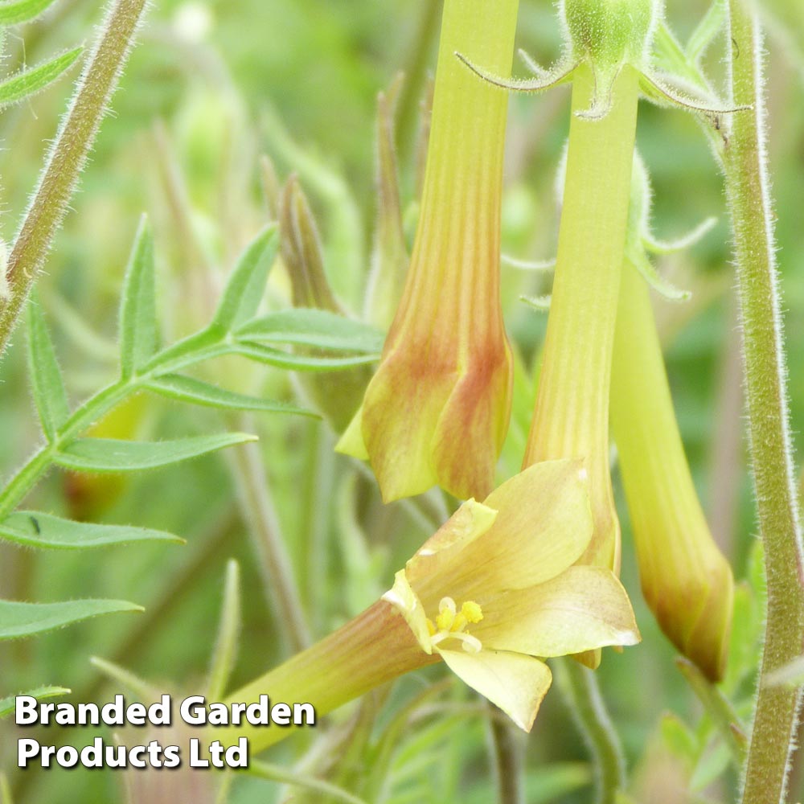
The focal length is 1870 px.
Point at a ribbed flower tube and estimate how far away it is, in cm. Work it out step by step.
Pixel: (588, 301)
Opposite edges: (580, 562), (588, 67)
Size in pixels = √((588 - 580)² + (562 - 67)²) = 495 px
Actual size ≈ 3.2 cm
Depth = focal length · actual size / size in pixels = 1870 · 3.2 / 495 = 12.1 cm
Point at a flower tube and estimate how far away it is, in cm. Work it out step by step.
Pixel: (663, 469)
Opposite edges: (635, 163), (711, 678)
Size in pixels = √((711 - 635)² + (678 - 163)²) = 521 px
Actual size ≈ 3.6 cm
Depth = focal length · actual size / size in pixels = 1870 · 3.6 / 521 = 12.9 cm
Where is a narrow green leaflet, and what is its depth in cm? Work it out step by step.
Pixel: (141, 452)
Opposite edges: (54, 460), (255, 439)
Size in pixels = √((255 - 54)² + (460 - 439)²) = 202 px
Actual size ≈ 1.3 cm
Depth = focal length · actual size / size in pixels = 1870 · 1.3 / 202 = 12.0 cm
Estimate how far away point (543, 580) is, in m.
0.114
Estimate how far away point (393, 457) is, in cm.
11.9
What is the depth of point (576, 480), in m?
0.113
